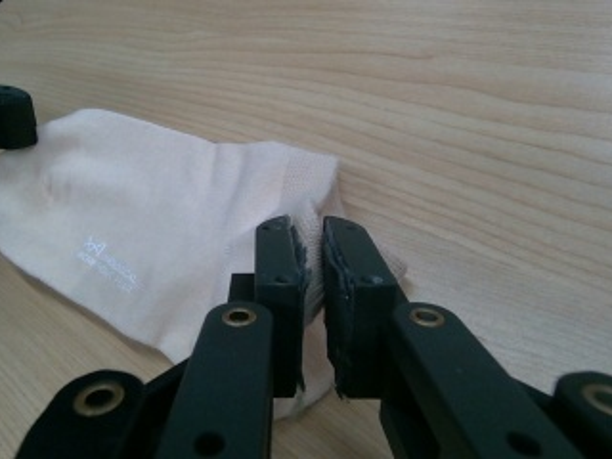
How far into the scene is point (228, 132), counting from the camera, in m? around 0.200 metres
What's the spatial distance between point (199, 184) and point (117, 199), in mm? around 39 millimetres
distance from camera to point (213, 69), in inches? around 9.1 inches
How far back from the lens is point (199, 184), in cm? around 16.6 centimetres
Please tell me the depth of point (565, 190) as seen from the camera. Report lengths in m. around 0.139 metres
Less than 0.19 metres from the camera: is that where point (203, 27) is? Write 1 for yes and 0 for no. 0
